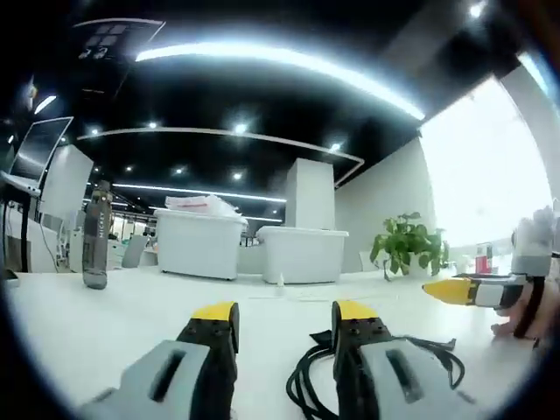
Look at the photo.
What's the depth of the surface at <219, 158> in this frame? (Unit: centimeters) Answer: Roughly 371.5 cm.
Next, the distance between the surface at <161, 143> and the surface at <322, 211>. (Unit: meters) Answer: Roughly 3.607 m.
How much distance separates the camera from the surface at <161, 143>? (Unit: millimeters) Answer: Roughly 3072 mm.
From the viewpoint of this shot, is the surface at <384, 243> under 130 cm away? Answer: Yes.
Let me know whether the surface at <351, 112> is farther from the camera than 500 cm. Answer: No.
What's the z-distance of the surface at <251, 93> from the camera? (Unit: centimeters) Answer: Roughly 214.0 cm.
